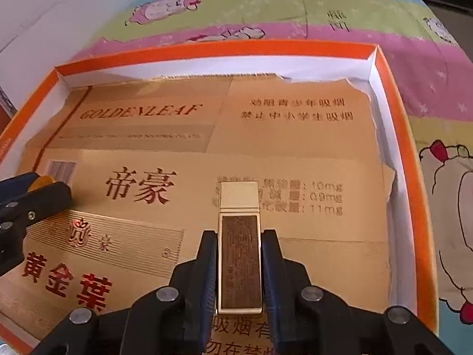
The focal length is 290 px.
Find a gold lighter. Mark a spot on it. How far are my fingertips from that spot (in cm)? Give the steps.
Where the fingertips would meet: pixel (243, 243), depth ~ 12.9 cm
Gold lighter: pixel (239, 244), depth ~ 11.4 cm
Ahead = object depth - fingertip depth = 11.4 - 12.9 = -1.5 cm
Right of the fingertips ~ -0.2 cm
Down from the fingertips ~ -0.4 cm
Distance = sqrt(ahead**2 + right**2 + down**2) = sqrt((-1.5)**2 + (-0.2)**2 + (-0.4)**2) = 1.6 cm
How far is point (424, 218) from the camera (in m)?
0.10
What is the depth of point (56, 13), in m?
0.29
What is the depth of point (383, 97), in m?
0.16
